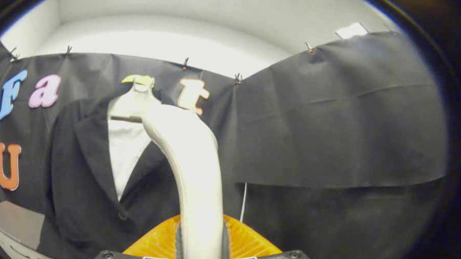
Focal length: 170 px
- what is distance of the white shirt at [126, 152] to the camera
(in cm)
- Close to 28.4 centimeters.
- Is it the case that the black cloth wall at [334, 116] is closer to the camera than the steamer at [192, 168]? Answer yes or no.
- no
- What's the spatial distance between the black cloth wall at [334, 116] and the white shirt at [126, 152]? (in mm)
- 655 millimeters
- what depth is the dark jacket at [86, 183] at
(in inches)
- Roughly 8.1 inches.
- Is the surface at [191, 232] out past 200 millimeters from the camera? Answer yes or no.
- no
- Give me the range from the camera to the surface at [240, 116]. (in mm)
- 1006 millimeters or so.
